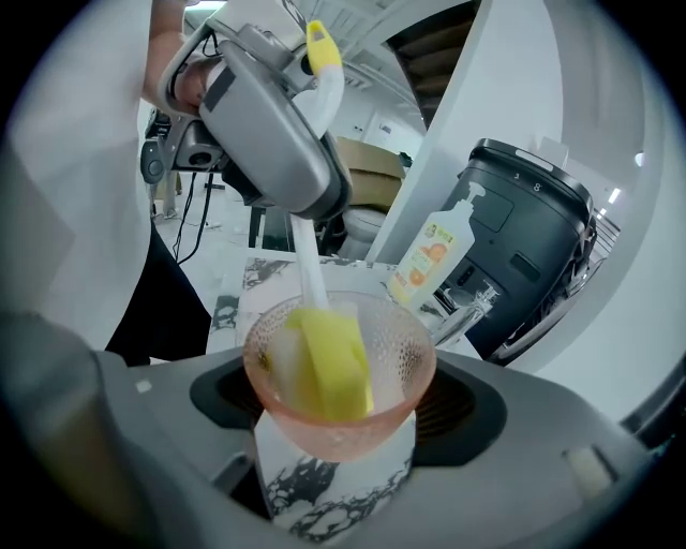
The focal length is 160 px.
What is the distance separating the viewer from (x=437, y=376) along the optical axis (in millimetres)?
69

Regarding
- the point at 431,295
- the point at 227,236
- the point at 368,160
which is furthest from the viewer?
the point at 227,236

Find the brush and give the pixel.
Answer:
(328, 362)

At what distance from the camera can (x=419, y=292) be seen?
0.332m

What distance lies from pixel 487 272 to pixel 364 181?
2.930 ft

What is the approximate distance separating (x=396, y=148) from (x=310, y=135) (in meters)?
4.212

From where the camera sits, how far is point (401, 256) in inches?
39.34

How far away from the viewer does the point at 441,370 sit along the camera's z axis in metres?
0.067

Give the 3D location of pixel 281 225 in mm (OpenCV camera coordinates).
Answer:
(-573, -394, 1411)

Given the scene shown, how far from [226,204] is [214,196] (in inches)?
16.22

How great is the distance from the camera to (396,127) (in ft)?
9.064

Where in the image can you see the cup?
(405, 387)

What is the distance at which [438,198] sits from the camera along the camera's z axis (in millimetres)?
795

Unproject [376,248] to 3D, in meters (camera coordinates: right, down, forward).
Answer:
(0.200, -0.123, 0.962)

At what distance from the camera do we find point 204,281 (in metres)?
1.040

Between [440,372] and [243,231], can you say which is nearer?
[440,372]

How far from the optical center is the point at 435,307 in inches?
14.16

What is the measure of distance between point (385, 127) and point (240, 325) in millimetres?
4134

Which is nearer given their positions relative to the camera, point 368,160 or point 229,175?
point 229,175
